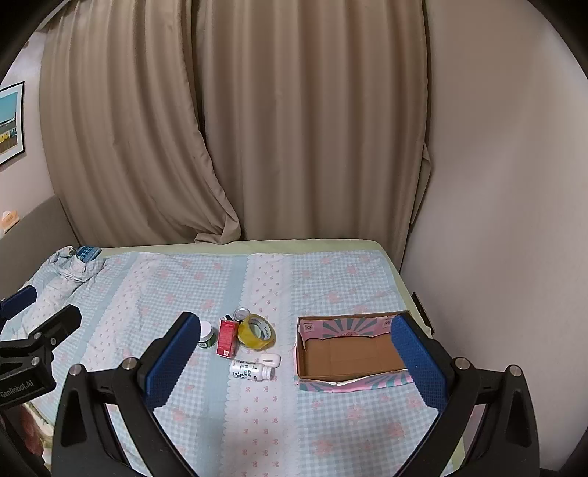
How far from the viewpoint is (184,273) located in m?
0.842

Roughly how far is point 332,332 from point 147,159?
101.1 centimetres

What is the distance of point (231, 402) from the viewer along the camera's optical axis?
455mm

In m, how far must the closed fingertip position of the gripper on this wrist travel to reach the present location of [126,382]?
0.098

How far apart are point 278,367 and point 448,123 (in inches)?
39.27

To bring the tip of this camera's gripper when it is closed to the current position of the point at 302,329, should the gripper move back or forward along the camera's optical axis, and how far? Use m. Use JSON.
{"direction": "forward", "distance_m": 0.435}

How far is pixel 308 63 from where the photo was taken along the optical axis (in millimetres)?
634

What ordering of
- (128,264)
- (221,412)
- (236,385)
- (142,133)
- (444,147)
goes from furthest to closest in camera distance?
(128,264)
(142,133)
(444,147)
(236,385)
(221,412)

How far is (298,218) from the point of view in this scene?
1.028m

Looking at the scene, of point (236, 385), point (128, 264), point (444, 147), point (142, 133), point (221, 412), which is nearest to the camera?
point (221, 412)

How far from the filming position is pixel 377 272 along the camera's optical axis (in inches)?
32.30

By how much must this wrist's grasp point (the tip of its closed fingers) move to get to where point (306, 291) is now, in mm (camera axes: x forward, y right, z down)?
(640, 41, 104)

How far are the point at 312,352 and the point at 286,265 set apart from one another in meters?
0.382

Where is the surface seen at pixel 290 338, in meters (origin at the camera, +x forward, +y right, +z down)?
(0.620, -0.012, 0.256)

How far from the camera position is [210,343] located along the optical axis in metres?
0.588

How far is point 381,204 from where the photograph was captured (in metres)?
0.976

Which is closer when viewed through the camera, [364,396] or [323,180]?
[364,396]

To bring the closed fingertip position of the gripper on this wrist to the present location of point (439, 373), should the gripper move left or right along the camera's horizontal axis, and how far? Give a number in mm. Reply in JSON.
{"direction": "right", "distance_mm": 53}

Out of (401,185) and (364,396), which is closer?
(364,396)

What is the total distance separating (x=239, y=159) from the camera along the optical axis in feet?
2.928

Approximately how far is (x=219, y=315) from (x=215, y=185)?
20.23 inches

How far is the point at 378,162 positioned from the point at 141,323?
3.715ft

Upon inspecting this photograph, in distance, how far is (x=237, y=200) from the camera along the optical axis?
3.235 feet

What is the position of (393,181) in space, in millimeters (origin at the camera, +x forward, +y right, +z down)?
(903, 444, -310)

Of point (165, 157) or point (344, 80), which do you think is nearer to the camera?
point (344, 80)

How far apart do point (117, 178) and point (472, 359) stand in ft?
5.461

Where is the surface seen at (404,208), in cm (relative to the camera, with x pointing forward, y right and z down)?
(91.2, 49.4, -18.7)
